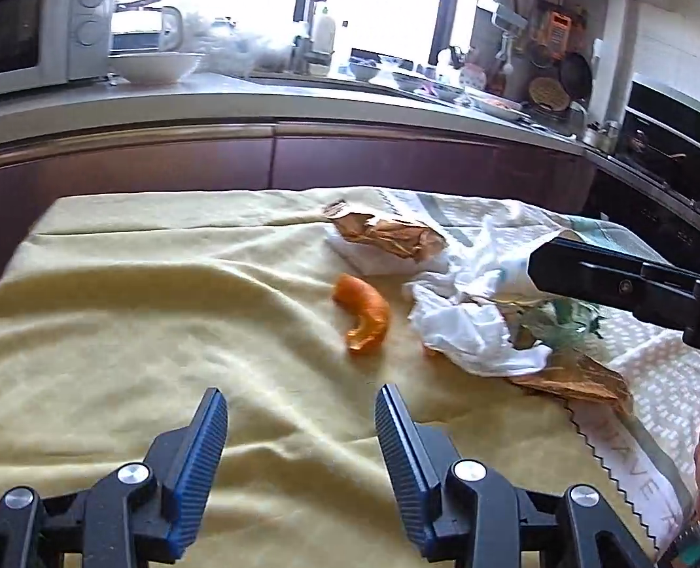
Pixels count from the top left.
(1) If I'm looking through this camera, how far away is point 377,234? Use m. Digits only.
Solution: 0.312
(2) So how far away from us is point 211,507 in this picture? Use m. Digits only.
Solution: 0.137
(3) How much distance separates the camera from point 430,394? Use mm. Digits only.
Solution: 222
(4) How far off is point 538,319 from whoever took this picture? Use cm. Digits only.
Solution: 29.3
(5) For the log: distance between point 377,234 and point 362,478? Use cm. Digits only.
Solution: 19.4
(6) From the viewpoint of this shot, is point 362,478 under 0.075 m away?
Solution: no
